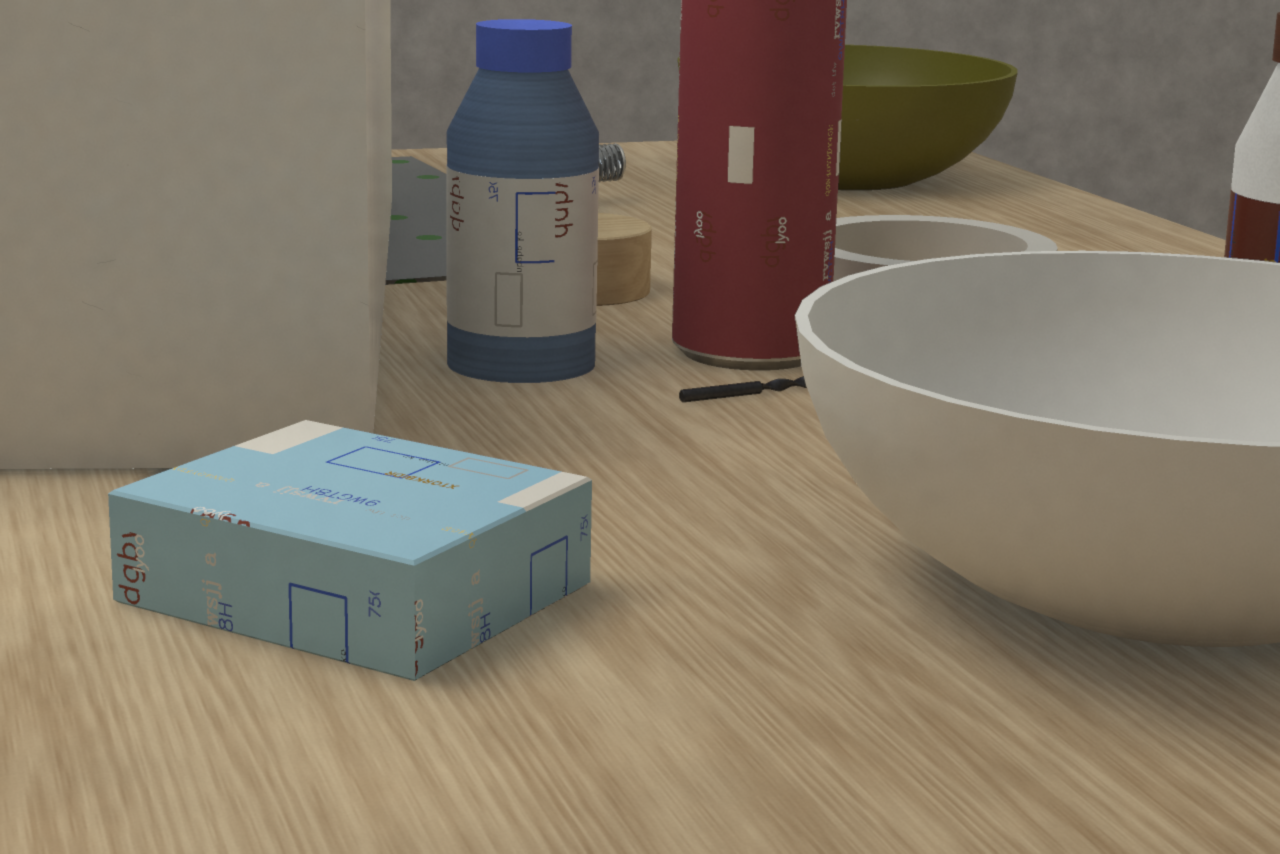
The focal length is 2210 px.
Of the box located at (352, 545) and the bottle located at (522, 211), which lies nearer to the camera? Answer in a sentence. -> The box is closest.
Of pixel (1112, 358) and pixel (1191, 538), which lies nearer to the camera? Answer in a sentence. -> Pixel (1191, 538) is closest.
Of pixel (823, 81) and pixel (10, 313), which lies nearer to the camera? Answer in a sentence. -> Pixel (10, 313) is closest.
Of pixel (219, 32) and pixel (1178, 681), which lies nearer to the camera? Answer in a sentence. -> Pixel (1178, 681) is closest.
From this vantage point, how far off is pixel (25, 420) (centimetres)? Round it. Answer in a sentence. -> It's roughly 59 cm from the lens.
